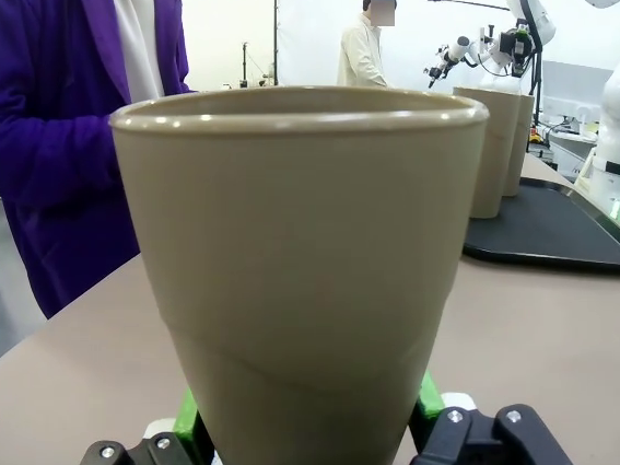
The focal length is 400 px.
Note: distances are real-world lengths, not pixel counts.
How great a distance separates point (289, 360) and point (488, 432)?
0.06 metres

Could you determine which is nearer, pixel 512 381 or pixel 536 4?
pixel 512 381

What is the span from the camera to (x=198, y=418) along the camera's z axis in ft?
0.33

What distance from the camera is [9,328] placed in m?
1.53

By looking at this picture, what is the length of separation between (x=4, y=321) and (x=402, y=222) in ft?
7.35

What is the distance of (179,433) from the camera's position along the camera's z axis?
93 millimetres

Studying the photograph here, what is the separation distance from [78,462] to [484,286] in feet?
0.96

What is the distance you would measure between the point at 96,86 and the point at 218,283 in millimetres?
526

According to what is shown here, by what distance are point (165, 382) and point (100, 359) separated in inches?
1.77

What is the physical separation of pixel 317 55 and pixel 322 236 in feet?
11.18

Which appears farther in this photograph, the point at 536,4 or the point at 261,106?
the point at 536,4

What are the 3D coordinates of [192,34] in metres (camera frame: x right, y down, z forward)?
(-1.281, -2.164, 3.846)

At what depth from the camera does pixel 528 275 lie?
0.31 m

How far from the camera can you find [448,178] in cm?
6.2

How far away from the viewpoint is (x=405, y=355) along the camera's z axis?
0.08 m

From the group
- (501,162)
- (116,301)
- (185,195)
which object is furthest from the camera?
(501,162)

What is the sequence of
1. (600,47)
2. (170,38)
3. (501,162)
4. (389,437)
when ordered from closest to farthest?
(389,437) < (501,162) < (170,38) < (600,47)

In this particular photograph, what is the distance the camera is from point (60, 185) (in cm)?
41.9

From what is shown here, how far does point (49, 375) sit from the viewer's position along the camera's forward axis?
0.17 m

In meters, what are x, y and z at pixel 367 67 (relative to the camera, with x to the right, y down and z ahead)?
(0.337, -0.959, 2.157)

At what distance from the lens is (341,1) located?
2932 mm

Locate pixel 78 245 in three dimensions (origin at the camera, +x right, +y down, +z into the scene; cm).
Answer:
(-31.7, 1.8, 47.9)

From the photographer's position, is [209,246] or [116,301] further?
[116,301]
